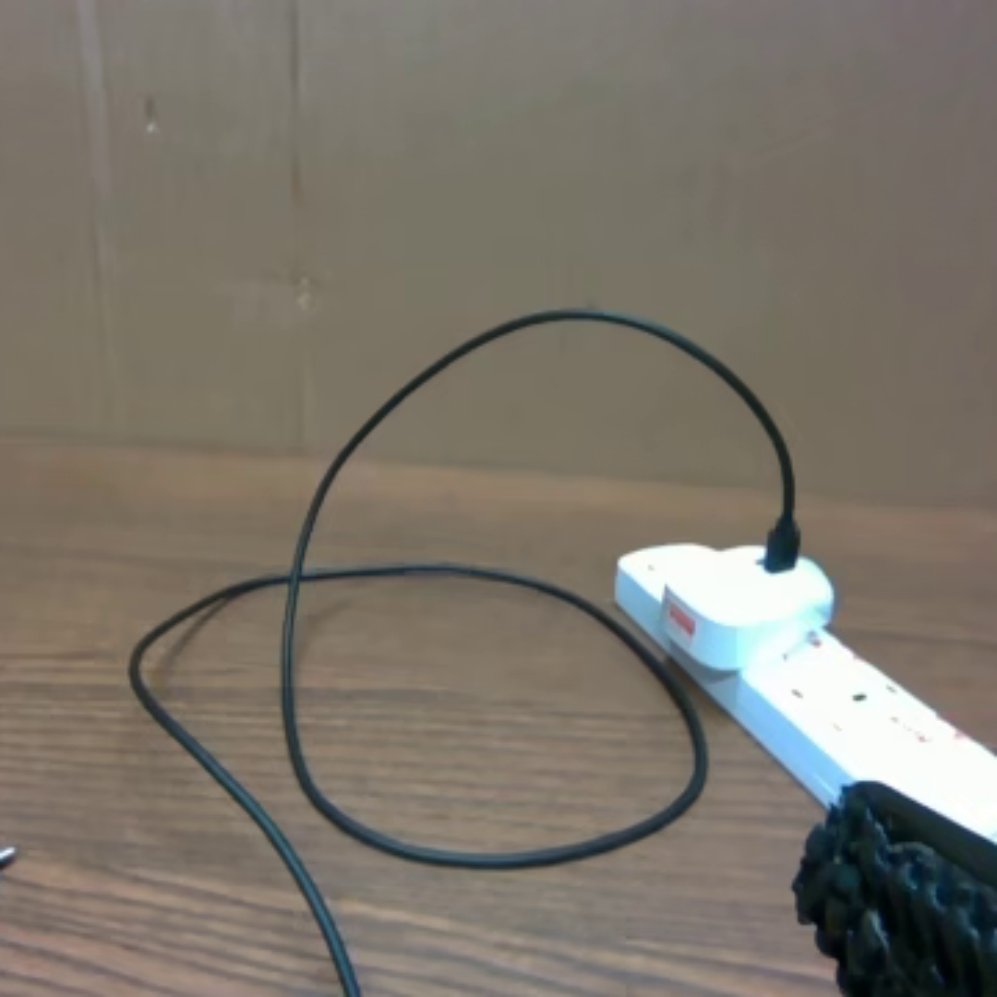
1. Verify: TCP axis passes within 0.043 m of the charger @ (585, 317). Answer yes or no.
No.
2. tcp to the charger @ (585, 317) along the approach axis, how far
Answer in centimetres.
33.8 cm in the pointing direction.
